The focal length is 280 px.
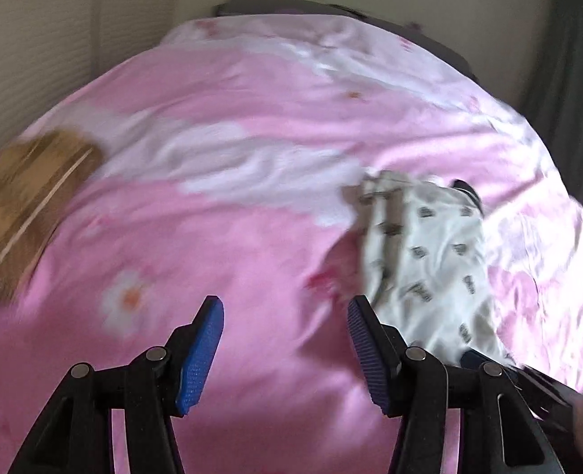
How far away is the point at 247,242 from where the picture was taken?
0.246 meters

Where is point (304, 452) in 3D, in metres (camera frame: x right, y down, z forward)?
(0.010, 0.140, 0.140)

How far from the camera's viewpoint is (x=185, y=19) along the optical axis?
4.712 ft

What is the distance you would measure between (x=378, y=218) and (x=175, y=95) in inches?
14.29

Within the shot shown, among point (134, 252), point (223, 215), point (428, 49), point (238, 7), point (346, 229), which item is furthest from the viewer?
point (428, 49)

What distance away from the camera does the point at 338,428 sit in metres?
0.156

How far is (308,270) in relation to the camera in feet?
0.823

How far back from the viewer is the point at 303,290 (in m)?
0.233

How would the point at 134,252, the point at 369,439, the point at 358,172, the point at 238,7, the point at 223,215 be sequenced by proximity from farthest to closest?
the point at 238,7 > the point at 358,172 > the point at 223,215 > the point at 134,252 > the point at 369,439

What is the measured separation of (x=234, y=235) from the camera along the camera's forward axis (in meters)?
0.245

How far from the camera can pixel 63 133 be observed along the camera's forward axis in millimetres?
237

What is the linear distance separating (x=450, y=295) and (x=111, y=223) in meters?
0.338

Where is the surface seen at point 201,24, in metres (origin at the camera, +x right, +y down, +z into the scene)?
(-0.286, -0.685, 0.661)

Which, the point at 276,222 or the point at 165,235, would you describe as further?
the point at 276,222

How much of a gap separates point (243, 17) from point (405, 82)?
52.2 centimetres

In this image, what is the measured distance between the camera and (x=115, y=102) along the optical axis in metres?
0.356

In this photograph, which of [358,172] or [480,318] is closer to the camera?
[480,318]

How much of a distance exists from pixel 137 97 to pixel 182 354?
45.7 cm

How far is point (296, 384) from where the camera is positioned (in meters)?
0.173

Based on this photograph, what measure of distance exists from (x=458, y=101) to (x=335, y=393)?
71.4 centimetres

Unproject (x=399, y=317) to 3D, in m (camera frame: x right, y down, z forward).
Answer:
(0.092, 0.069, 0.216)

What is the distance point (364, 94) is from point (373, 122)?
8.8 cm
